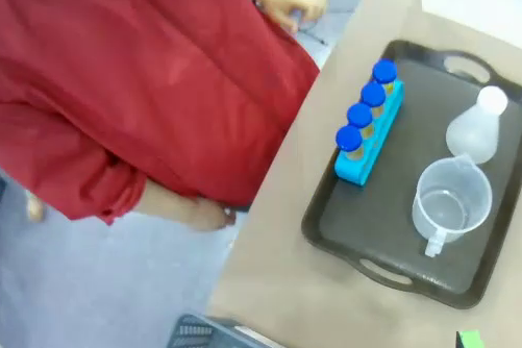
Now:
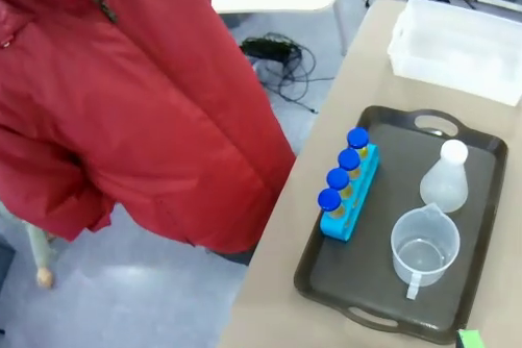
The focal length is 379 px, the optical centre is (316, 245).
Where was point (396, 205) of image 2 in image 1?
[417, 151]
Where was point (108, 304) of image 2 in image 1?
[99, 237]
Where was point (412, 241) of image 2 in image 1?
[434, 192]
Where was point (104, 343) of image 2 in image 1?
[94, 277]
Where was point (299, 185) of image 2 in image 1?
[312, 120]
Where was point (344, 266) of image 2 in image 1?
[357, 213]
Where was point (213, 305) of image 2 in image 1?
[207, 240]
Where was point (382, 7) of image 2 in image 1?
out of view
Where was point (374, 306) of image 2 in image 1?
[388, 260]
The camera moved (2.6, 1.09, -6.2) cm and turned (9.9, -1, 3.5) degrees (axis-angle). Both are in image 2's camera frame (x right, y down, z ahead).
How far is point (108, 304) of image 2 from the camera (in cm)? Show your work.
Match in image 1: (99, 237)
Lens distortion: too large to triangulate
Estimated depth ≈ 176.4 cm
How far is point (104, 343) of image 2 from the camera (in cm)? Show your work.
Match in image 1: (94, 277)
Lens distortion: too large to triangulate
Estimated depth ≈ 169.9 cm
